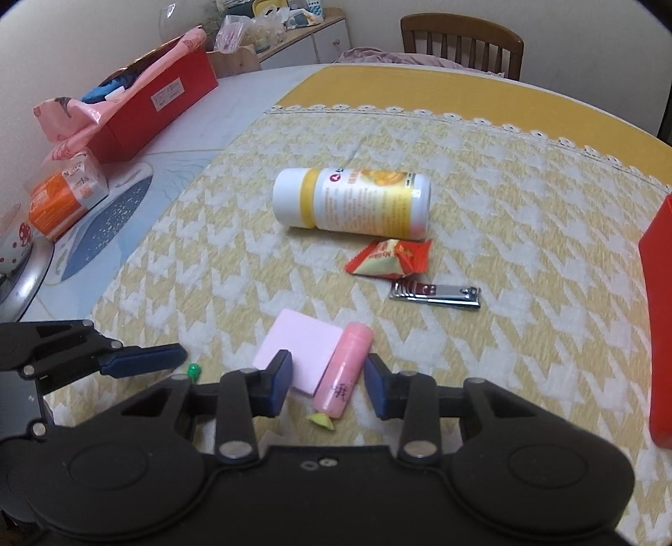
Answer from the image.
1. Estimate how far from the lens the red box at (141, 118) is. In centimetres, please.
approximately 42.3 cm
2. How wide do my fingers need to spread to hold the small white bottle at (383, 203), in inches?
approximately 1.7 in
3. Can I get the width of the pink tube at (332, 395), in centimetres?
approximately 1.7 cm
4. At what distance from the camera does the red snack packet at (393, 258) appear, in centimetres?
approximately 18.4 cm
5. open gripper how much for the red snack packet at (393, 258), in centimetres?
approximately 2.4 cm
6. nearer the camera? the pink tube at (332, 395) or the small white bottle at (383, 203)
the pink tube
